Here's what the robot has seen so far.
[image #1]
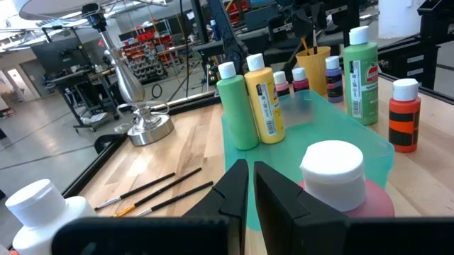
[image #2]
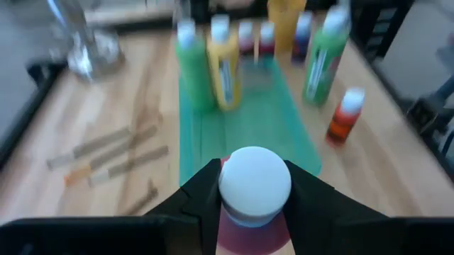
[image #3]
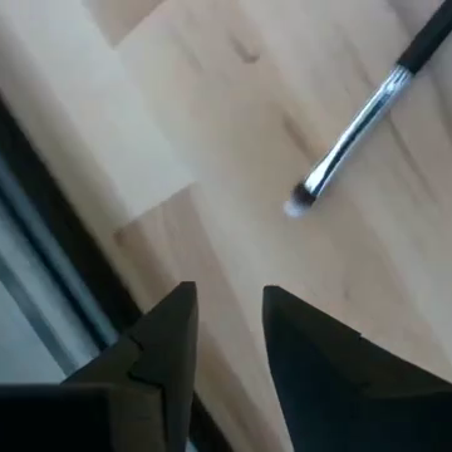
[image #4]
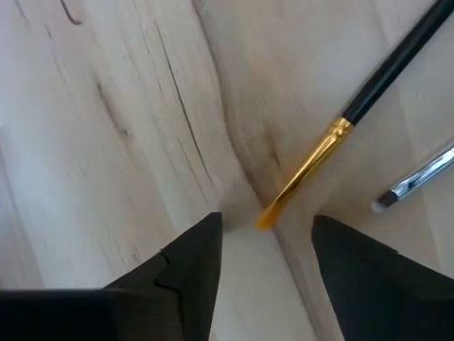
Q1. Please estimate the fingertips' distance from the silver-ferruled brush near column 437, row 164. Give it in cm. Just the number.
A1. 5.9

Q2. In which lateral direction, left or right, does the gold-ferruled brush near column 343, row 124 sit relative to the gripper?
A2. right

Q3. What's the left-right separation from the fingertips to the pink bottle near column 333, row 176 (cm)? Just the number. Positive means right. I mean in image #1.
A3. 3.6

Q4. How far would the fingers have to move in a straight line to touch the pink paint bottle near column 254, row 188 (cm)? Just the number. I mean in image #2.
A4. 2.5

